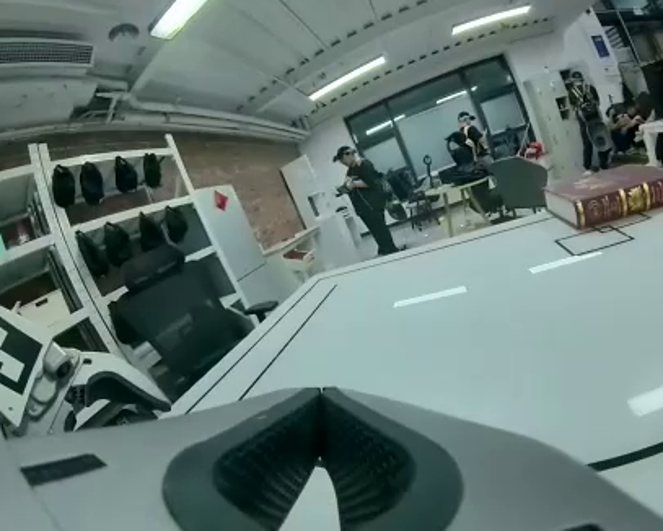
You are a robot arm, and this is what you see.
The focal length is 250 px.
1. The spot at column 321, row 41 is how far from the camera, in centimetres?
249 centimeters
2. Can you measure the spot at column 398, row 354 to the spot at column 440, row 207, in centimetres?
450 centimeters
3. Checking: how far is the spot at column 251, row 83 from my camera right now, in centimetres?
287 centimeters
4. what depth is the spot at column 228, row 328 at
[centimetres]
131 centimeters
5. What's the z-distance of the spot at column 398, row 354 from the camera, in centimetres?
24 centimeters
6. Roughly how far is the spot at column 253, row 390 from the spot at column 321, row 41 in the actual scene, in centimetres?
373 centimeters
